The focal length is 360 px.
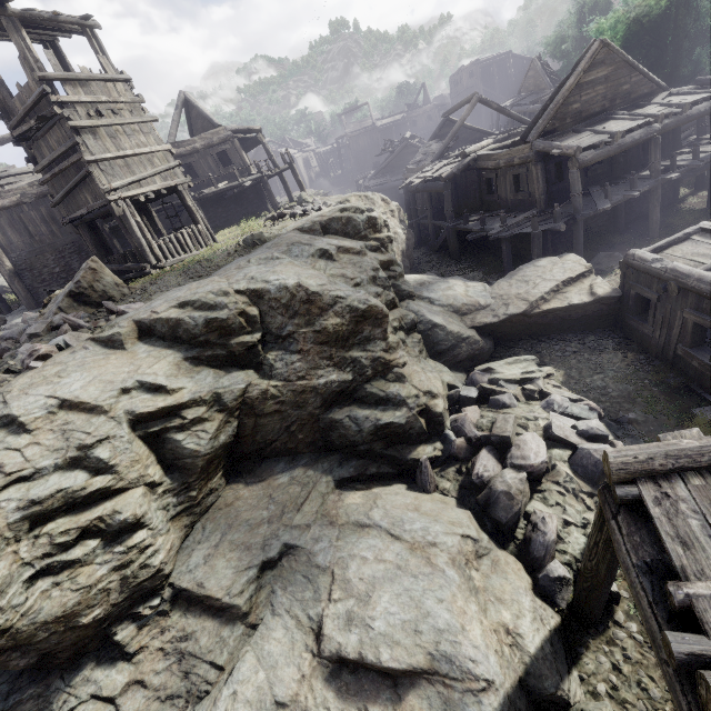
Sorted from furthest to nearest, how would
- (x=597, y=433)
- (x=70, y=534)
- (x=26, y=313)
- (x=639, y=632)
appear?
1. (x=26, y=313)
2. (x=597, y=433)
3. (x=639, y=632)
4. (x=70, y=534)

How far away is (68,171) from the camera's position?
1305 cm

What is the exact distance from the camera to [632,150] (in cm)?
1880

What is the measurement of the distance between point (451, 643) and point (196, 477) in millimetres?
5346

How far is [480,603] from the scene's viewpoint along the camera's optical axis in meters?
6.16

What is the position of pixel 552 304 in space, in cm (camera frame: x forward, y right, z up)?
(1280, 710, 182)

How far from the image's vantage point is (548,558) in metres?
6.87

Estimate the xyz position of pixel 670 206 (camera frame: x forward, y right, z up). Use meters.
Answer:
(20.22, 17.91, 8.50)

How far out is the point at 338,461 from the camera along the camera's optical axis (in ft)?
30.5

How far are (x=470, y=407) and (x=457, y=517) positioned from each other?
132 inches

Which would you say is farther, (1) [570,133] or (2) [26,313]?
(1) [570,133]

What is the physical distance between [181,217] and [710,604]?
24153mm

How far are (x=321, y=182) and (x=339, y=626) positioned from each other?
212ft

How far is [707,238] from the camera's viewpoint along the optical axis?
10828mm

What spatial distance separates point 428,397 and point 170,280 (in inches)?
353

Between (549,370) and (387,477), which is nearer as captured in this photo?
(387,477)

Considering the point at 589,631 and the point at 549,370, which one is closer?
the point at 589,631

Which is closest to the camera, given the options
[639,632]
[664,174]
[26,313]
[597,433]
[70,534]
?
[70,534]

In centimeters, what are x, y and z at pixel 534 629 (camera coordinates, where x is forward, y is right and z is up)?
(592, 299, -456)

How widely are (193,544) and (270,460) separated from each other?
2.41 metres

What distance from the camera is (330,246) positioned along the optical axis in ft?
39.3

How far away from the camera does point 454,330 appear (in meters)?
12.7

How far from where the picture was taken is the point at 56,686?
5816mm
